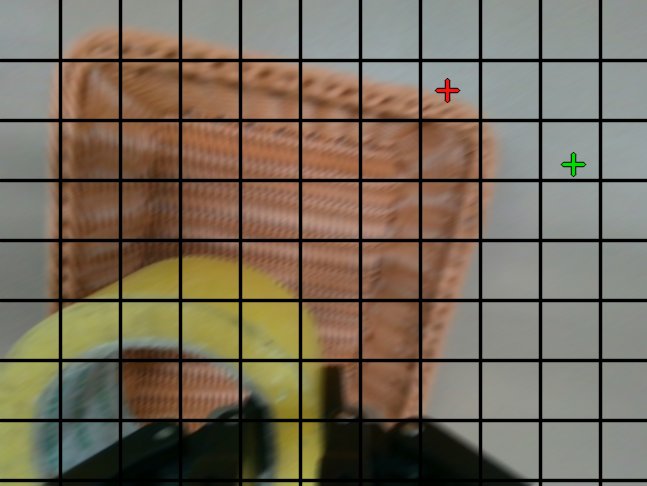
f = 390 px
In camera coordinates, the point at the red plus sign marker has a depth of 27.1 cm.
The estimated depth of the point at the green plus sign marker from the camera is 29.5 cm.
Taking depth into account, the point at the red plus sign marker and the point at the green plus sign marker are 11.6 cm apart.
